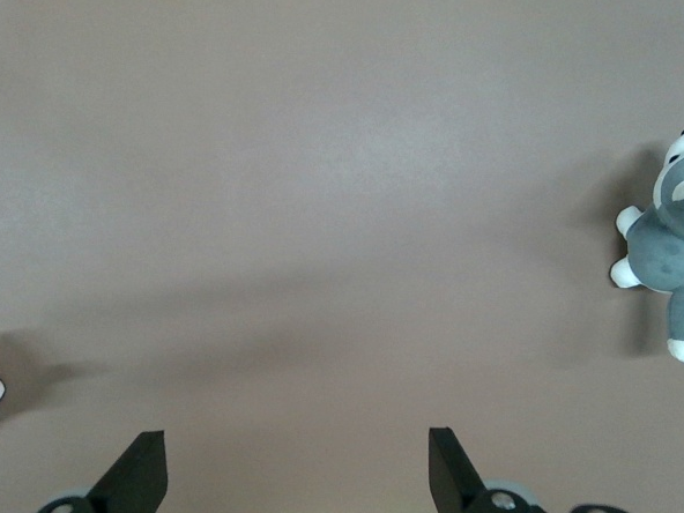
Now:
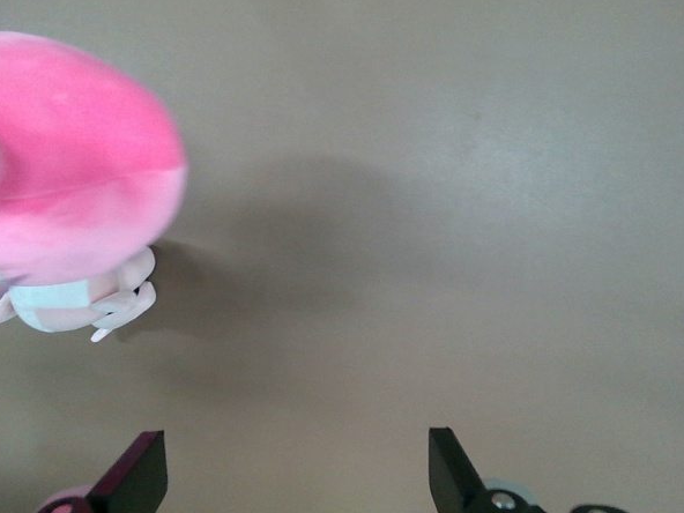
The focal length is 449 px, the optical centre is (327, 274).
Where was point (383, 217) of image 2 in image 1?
[167, 243]
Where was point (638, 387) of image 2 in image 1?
[446, 306]
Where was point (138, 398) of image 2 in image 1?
[24, 486]
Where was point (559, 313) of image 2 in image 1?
[350, 268]
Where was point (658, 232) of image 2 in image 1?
[396, 170]
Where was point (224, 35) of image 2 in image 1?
out of view
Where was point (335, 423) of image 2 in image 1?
[206, 439]
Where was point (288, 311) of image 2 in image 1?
[123, 354]
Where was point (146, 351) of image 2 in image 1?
[15, 439]
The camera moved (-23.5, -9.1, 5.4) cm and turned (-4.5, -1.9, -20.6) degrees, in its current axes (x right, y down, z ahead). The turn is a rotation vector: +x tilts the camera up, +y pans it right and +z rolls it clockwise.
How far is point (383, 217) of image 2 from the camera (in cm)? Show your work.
In image 1: (167, 243)
Lens distortion: small
Corrected for the turn = (167, 243) rotated by (4.5, 1.9, 20.6) degrees = (209, 157)
Shift in x = 209 - 383 = -174 px
Pixels from centre = 209 - 327 = -118 px
Depth = (focal length × move right - pixels from centre × move ahead) / shift = (449 × (-23.5) - (-118) × 5.4) / (-174) = (-10551.5 - (-637.2)) / (-174) = -9914.3 / (-174) = 57.0 cm
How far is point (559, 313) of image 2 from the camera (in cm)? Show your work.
In image 1: (350, 268)
Lens distortion: small
Corrected for the turn = (350, 268) rotated by (4.5, 1.9, 20.6) degrees = (372, 245)
Shift in x = 372 - 559 = -187 px
Pixels from centre = 372 - 327 = 45 px
Depth = (focal length × move right - pixels from centre × move ahead) / shift = (449 × (-23.5) - 45 × 5.4) / (-187) = (-10551.5 - 243) / (-187) = -10794.5 / (-187) = 57.7 cm
